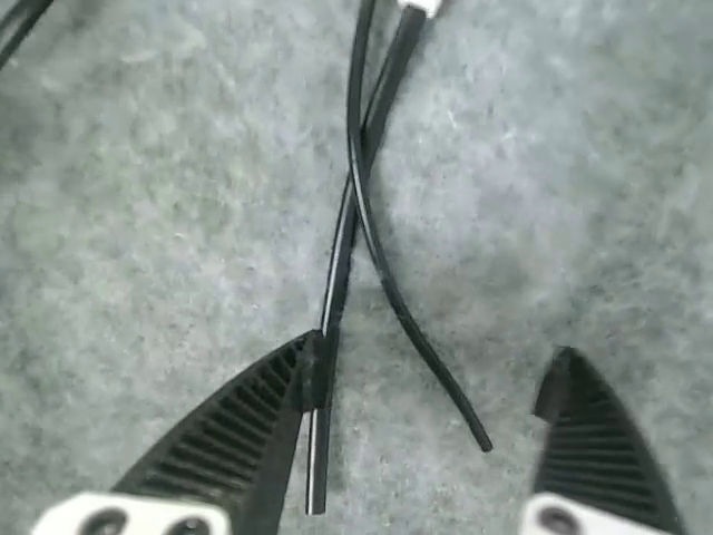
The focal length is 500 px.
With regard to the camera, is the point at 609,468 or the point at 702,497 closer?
the point at 609,468

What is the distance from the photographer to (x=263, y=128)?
0.13 metres

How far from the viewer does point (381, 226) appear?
0.14 m

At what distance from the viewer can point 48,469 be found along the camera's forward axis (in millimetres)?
142

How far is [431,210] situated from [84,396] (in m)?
0.11

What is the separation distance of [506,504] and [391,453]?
0.123 ft

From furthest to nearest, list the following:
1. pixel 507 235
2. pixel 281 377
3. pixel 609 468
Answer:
pixel 507 235 → pixel 281 377 → pixel 609 468

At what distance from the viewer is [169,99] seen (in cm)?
12.9

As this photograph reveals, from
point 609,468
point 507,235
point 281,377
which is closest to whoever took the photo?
point 609,468

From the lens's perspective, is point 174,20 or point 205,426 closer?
point 205,426

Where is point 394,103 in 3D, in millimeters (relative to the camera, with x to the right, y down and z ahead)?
(11, -41, 130)

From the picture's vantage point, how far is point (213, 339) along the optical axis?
0.14m

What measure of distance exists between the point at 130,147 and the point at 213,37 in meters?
0.04

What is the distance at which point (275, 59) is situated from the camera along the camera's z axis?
0.13 metres

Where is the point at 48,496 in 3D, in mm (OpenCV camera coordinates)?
(-86, 66, 143)

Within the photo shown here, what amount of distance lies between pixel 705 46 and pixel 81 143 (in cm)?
16.4

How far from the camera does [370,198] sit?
13.4cm

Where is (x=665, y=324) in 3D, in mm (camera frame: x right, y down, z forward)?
(88, 17, 141)

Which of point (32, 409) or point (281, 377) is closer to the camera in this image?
point (281, 377)

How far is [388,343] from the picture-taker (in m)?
0.14

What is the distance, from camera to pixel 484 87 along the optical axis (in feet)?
0.43

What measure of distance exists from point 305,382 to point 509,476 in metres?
0.07

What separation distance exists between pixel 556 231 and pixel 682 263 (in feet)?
0.12
